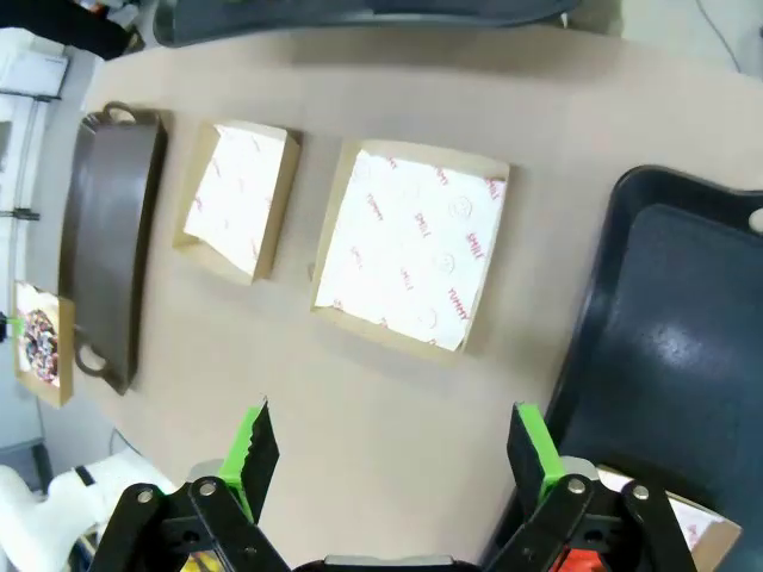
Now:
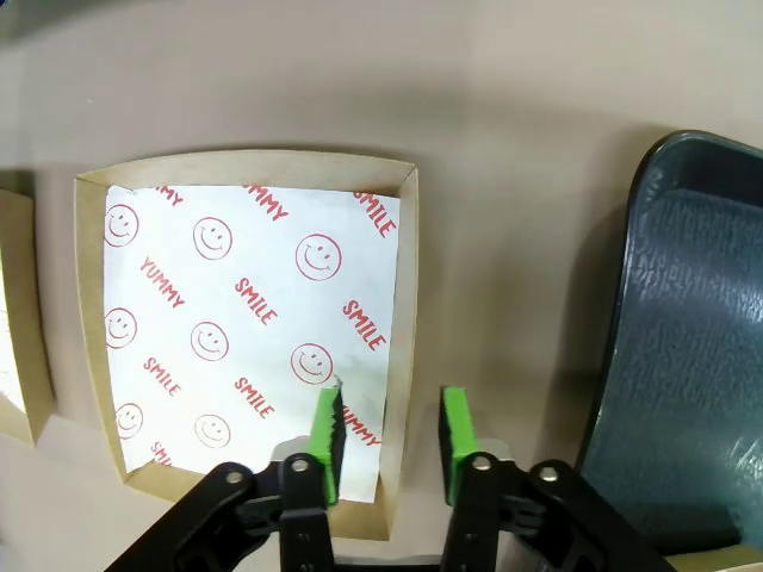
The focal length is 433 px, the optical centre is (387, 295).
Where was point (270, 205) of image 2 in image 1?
[442, 177]
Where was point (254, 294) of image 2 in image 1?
[422, 222]
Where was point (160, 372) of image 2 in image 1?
[357, 255]
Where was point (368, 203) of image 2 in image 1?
[490, 184]
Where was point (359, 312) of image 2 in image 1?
[474, 239]
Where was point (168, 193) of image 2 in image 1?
[391, 162]
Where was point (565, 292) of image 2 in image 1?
[584, 251]
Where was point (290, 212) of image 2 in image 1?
[451, 183]
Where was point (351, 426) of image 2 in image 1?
[455, 304]
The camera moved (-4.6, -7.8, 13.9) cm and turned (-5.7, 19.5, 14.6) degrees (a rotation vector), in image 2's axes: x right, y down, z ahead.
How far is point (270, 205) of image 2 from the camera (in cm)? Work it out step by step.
Same point in image 1: (442, 177)
Lens distortion: small
Without the rotation = (442, 177) rotated by (5.7, -19.5, -14.6) degrees = (254, 134)
Shift in y = 134 − 205 = -71 px
Pixels from centre = 134 − 295 = -161 px
Depth = (focal length × move down − pixels from centre × move ahead) / shift = (433 × (-7.8) − (-161) × 13.9) / (-71) = (-3377.4 − (-2237.9)) / (-71) = -1139.5 / (-71) = 16.0 cm
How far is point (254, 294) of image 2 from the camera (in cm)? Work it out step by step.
Same point in image 1: (422, 222)
Lens distortion: small
Without the rotation = (422, 222) rotated by (5.7, -19.5, -14.6) degrees = (246, 186)
Shift in y = 186 − 294 = -108 px
Pixels from centre = 186 − 295 = -109 px
Depth = (focal length × move down − pixels from centre × move ahead) / shift = (433 × (-7.8) − (-109) × 13.9) / (-108) = (-3377.4 − (-1515.1)) / (-108) = -1862.3 / (-108) = 17.2 cm
